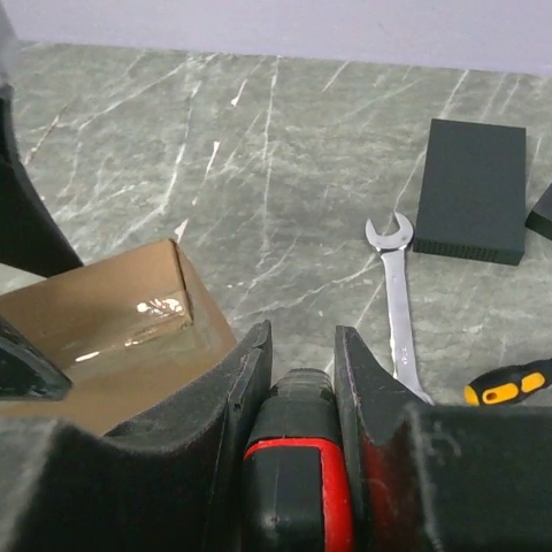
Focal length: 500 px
What's the grasp width for the dark rectangle at (470, 198), in mm? Tell me briefly.
Answer: 99 mm or so.
